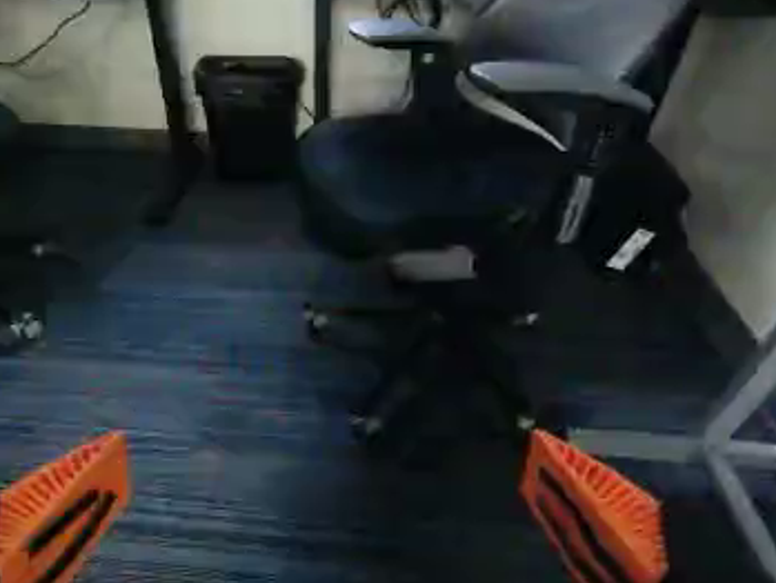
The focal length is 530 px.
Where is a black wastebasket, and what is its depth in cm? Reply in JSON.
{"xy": [254, 121], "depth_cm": 188.2}
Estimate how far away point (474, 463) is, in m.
1.128
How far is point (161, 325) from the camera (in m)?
1.433
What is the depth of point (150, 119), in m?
2.183
